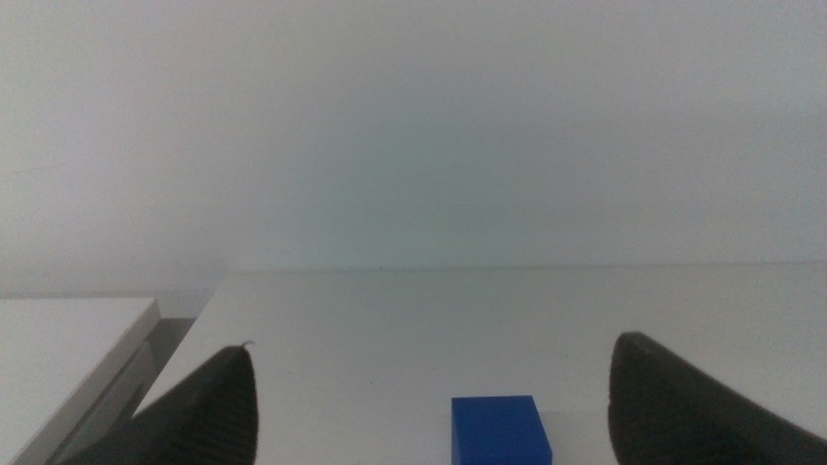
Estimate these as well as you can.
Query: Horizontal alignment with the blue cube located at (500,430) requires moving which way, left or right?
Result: Right.
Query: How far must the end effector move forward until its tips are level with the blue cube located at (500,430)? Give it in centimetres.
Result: 17.3 cm.
